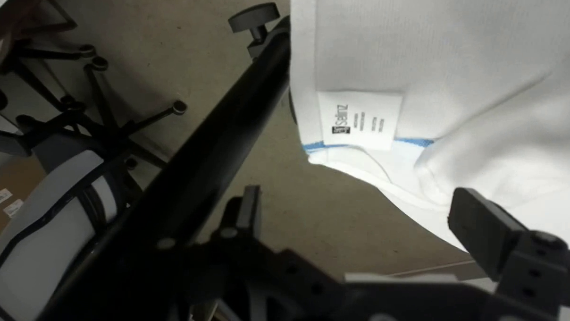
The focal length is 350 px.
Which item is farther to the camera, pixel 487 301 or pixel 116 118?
pixel 116 118

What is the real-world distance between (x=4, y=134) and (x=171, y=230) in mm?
1463

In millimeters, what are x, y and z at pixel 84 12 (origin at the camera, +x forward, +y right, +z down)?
(1417, -818, -604)

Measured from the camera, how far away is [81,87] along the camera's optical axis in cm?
172.3

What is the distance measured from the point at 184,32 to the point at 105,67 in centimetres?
51.2

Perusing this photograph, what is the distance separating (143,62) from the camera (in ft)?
4.95

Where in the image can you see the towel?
(439,59)

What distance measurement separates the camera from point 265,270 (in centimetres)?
9.1

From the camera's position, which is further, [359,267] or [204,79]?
[359,267]

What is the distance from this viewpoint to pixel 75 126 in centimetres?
151.2

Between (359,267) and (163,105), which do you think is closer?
(163,105)

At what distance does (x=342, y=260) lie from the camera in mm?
2014

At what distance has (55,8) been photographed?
1382 millimetres

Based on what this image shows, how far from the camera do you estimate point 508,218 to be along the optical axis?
0.13 metres

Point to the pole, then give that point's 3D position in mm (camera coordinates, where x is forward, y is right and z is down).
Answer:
(198, 177), at (146, -36, 7)

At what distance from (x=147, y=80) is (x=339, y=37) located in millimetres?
1577

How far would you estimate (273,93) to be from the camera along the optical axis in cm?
19.5

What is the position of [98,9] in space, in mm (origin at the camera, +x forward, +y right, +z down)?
(1384, -741, -603)

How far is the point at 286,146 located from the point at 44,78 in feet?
4.25
